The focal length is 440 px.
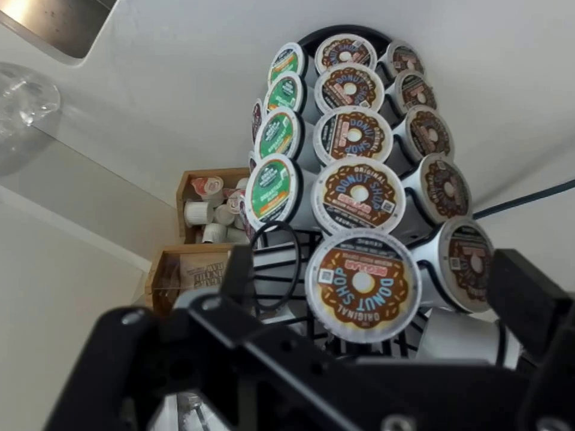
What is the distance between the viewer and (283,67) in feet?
1.355

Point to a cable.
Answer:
[571,185]

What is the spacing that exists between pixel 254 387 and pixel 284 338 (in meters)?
0.014

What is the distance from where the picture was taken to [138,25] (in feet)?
1.470

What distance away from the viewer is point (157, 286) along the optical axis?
1.480 ft

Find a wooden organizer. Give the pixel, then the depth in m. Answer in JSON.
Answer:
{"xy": [165, 270], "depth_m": 0.469}

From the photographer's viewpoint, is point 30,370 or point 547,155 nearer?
point 30,370

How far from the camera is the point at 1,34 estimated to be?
463mm

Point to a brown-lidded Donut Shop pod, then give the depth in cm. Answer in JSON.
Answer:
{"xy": [362, 287], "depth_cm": 19.3}

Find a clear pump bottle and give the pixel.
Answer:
[9,104]

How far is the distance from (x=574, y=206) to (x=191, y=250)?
48.6 centimetres

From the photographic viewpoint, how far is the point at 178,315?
0.385 ft

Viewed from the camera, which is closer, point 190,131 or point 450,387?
point 450,387

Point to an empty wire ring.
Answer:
(297, 264)

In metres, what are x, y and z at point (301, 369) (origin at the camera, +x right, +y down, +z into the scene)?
(0.003, 0.030, 0.085)

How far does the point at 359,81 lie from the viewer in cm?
32.2

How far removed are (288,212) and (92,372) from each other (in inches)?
7.04

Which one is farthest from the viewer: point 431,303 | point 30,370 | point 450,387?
point 30,370

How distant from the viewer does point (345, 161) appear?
0.814 ft

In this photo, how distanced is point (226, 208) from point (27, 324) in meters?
0.251

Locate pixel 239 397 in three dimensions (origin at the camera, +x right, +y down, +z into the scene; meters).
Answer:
(-0.011, 0.041, 0.098)

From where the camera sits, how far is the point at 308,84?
0.385 metres
